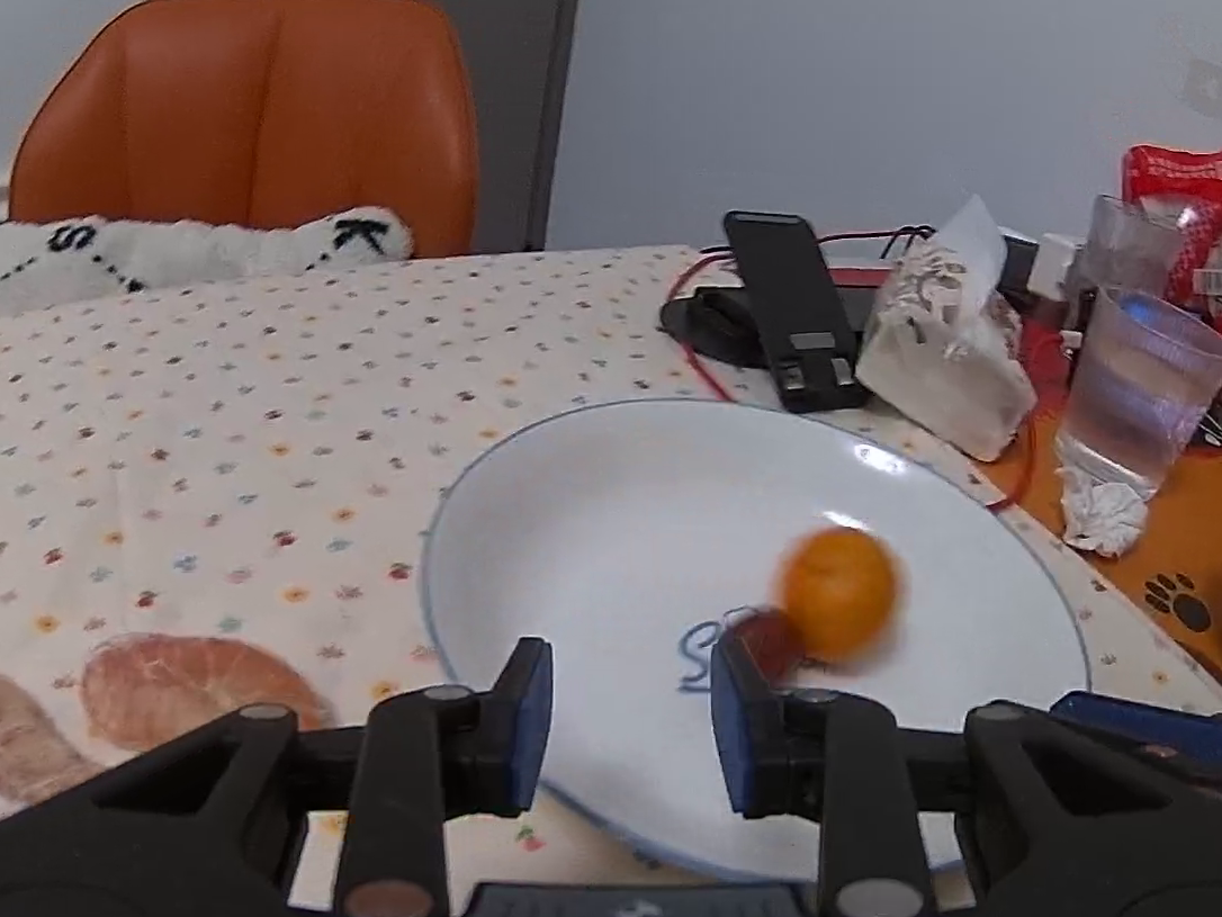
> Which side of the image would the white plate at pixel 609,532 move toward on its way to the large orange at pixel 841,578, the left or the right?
right
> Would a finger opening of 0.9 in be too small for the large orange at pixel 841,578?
yes
